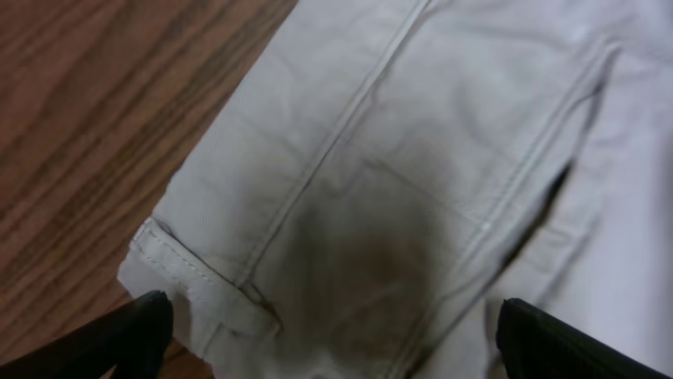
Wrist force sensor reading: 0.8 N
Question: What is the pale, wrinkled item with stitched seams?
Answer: It is a fabric garment.

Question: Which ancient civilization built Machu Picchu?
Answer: The Inca

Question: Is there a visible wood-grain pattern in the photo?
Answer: Yes, there is.

Question: Estimate the distance that separates the spot at pixel column 648, row 333 and the point near column 347, row 253.
Answer: 108 millimetres.

Question: Distance from camera to the point near column 347, row 253: does it exceed 59 millimetres? (Y/N)
Answer: Y.

Question: How much distance lies between the spot at pixel column 597, row 272 and the spot at pixel column 395, row 175, point to point?
Answer: 79 millimetres.

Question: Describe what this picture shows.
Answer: A pale, stitched piece of clothing lies on a brown wood-grain surface, with two black gripper tips at the bottom edge.

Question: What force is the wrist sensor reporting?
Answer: The wrist sensor is reporting 0.8 N.

Question: So how far is the spot at pixel column 80, row 57 from the spot at pixel column 145, row 130?
Answer: 42 millimetres.

